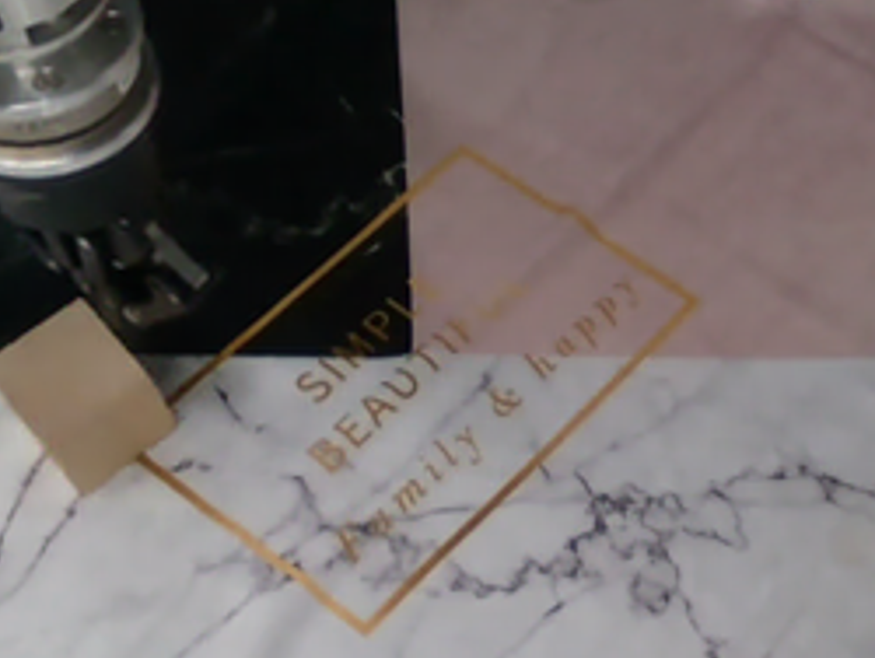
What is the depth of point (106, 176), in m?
0.647
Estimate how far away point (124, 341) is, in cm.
77.4
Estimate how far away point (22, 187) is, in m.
0.639
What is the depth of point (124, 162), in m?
0.651
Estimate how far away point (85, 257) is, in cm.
69.3
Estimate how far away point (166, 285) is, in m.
0.690
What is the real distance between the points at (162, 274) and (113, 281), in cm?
3.9
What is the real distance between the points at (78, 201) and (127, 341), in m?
0.141
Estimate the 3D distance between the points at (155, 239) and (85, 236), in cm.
2.9
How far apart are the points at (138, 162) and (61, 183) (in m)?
0.035
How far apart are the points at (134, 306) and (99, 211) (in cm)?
7.3
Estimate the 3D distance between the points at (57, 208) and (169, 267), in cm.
5.9
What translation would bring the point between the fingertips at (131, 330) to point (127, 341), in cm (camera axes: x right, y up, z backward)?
0.1, -0.5, 1.0
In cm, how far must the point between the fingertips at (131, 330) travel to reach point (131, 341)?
1.4
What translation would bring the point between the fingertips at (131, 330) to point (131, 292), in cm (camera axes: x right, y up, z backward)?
1.4, 1.7, 5.1
